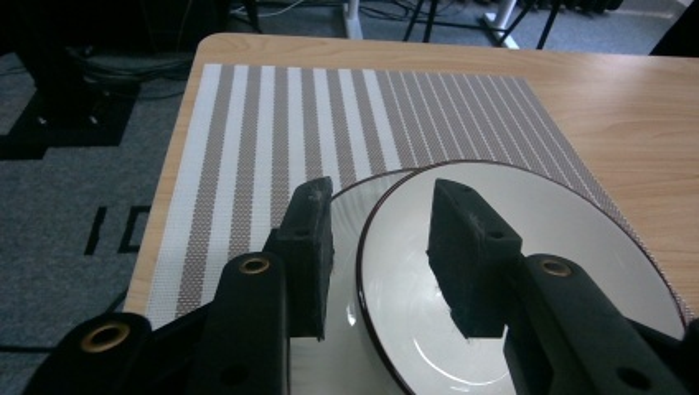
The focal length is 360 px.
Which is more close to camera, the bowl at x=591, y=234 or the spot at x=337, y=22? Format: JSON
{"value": "bowl at x=591, y=234"}

